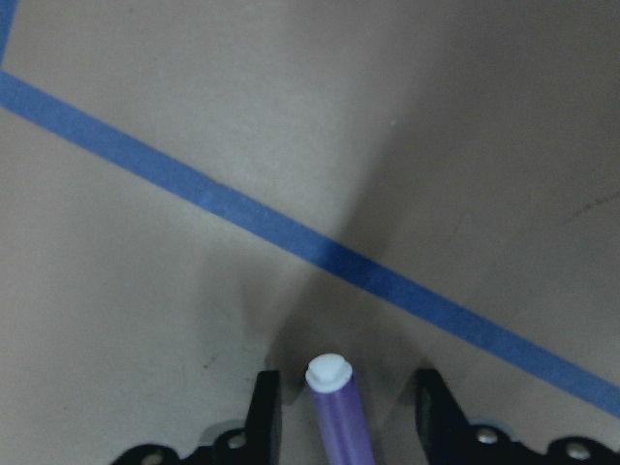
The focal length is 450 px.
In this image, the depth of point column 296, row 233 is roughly 5 inches.
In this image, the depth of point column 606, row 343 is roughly 6 inches.
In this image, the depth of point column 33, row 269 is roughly 6 inches.
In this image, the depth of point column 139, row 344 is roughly 6 inches.
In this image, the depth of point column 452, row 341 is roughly 6 inches.
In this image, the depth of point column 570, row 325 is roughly 6 inches.
